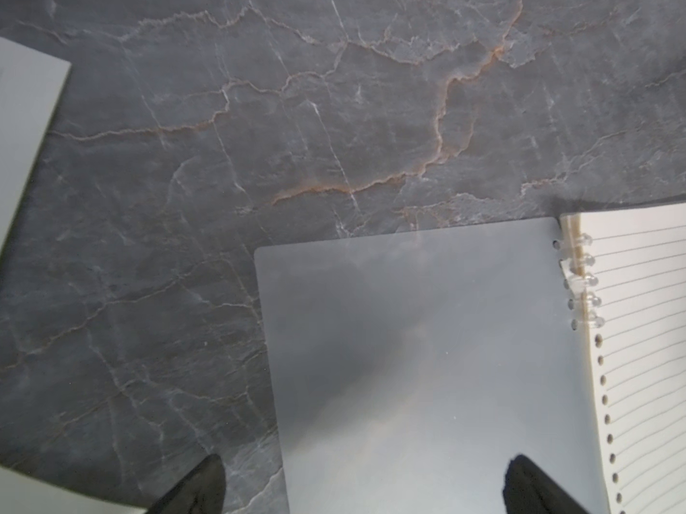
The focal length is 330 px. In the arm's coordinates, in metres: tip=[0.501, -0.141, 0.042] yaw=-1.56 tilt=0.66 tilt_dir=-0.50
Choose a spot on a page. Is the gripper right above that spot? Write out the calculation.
Page: pixel (672, 403)
Where the gripper would land: (338, 430)
Offset right in the image: about 0.203 m
Offset up in the image: about -0.008 m, ignoring height (the point only appears above the landing spot because of the viewpoint)
Image right, in the arm's axes = (cos(yaw), sin(yaw)) = (cos(-1.56), sin(-1.56)) = (0.011, -1.000)
Image up, in the arm's axes = (-sin(yaw), cos(yaw)) = (1.000, 0.011)
Move = offset right * image right + offset up * image up = 0.203 * (0.011, -1.000) + (-0.008) * (1.000, 0.011) = (-0.006, -0.203) m
New position = tip + move = (0.501, -0.141) + (-0.006, -0.203) = (0.495, -0.344) m
Length of the move = sqrt((-0.006)^2 + (-0.203)^2) = 0.203 m
Lined up (within 0.02 m)? 0.203 >= 0.02, so no
